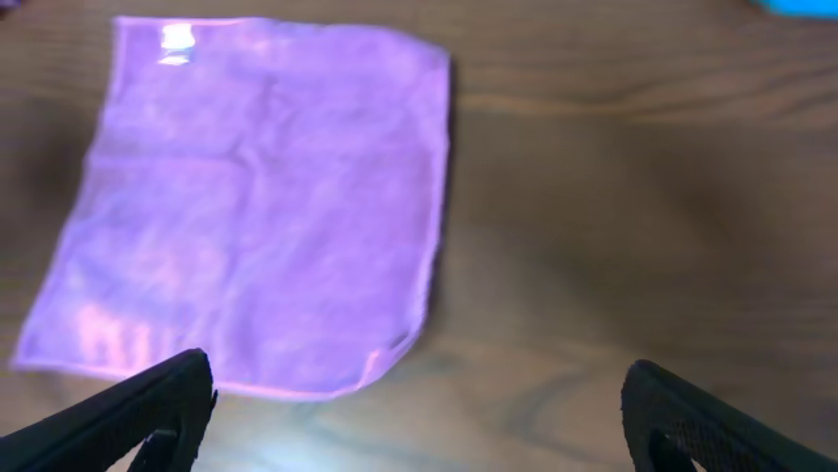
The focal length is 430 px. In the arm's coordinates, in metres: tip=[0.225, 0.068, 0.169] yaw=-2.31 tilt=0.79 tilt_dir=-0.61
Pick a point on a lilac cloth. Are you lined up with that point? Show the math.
Lilac cloth: pixel (249, 241)
Where the gripper would land if lowered straight down: (453, 389)
Error right in the image ≈ -0.144 m
Error up in the image ≈ 0.099 m
Image right, in the arm's axes = (cos(yaw), sin(yaw)) = (cos(-2.31), sin(-2.31)) = (-0.674, -0.739)
Image up, in the arm's axes = (-sin(yaw), cos(yaw)) = (0.739, -0.674)
Move = error right * image right + error up * image up = -0.144 * (-0.674, -0.739) + 0.099 * (0.739, -0.674) = (0.170, 0.040) m
Goal = tip + move = (0.225, 0.068) + (0.170, 0.040) = (0.395, 0.108) m
Length of the move = sqrt(0.170^2 + 0.040^2) = 0.175 m
Lined up (within 0.02 m)? 0.175 >= 0.02, so no
